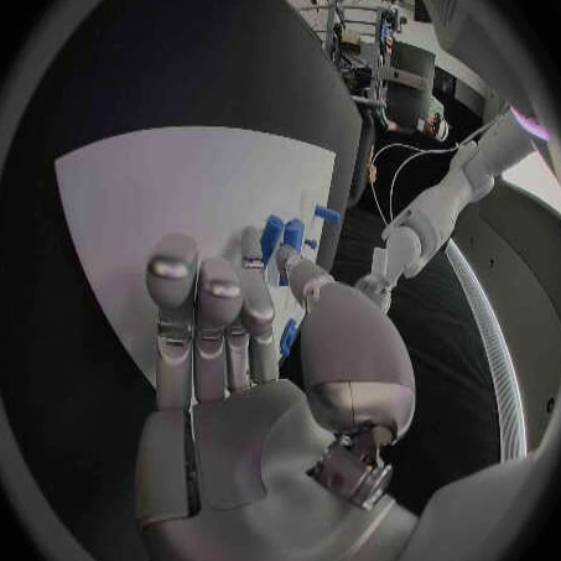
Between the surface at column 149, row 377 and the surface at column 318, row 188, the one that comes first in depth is the surface at column 149, row 377.
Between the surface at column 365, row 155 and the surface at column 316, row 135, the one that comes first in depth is the surface at column 316, row 135.
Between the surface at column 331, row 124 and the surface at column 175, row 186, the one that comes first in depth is the surface at column 175, row 186.
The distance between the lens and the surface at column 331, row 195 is 38 cm.
